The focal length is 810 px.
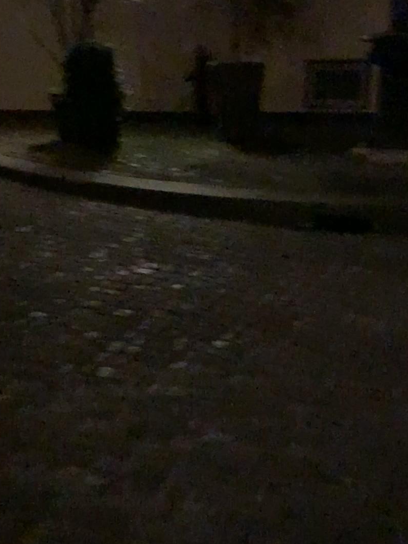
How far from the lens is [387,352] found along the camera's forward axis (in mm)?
3304

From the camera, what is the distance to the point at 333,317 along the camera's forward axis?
3.69 m

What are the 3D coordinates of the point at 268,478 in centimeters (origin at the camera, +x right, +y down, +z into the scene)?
(19, 61, 241)

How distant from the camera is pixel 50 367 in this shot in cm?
316

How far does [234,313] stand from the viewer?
374cm

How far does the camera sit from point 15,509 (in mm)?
2236

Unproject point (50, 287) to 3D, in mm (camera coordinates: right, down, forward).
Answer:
(-776, 77, 4084)

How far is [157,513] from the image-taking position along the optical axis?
2.23 metres

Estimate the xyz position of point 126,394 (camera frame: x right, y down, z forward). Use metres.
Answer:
(-0.28, 0.45, 2.95)

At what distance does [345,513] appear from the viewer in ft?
7.32

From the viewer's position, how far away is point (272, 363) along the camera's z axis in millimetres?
3200

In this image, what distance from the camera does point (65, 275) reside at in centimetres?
426
